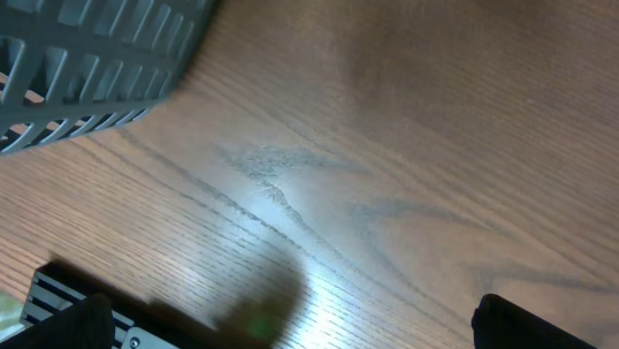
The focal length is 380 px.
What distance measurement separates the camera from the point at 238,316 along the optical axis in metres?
0.329

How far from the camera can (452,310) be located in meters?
0.315

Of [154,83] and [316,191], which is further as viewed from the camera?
[316,191]

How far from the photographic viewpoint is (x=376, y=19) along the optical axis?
0.940 feet

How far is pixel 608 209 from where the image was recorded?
0.294 meters

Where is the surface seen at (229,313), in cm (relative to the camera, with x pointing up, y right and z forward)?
(-12.6, -7.2, 33.0)

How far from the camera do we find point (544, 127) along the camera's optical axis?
289 millimetres

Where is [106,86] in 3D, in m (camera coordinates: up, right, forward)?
(0.048, -0.111, 0.199)

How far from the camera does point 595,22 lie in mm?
277

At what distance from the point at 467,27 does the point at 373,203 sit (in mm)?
148

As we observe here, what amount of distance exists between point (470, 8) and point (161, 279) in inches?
13.18

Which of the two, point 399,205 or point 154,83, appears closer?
point 154,83

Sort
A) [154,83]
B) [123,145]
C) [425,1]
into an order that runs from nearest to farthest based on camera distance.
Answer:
1. [154,83]
2. [425,1]
3. [123,145]

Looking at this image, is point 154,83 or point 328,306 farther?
point 328,306

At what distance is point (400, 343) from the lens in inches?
12.68

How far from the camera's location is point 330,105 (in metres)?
0.298

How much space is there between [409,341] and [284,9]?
291 millimetres

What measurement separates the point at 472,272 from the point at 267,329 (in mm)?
181

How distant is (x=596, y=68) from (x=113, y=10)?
31.8cm

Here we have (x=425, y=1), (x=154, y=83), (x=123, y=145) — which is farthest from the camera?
(x=123, y=145)

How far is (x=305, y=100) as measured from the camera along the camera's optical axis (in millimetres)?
298

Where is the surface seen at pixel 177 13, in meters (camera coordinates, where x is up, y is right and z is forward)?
(0.101, -0.083, 0.232)

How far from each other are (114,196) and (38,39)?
211mm
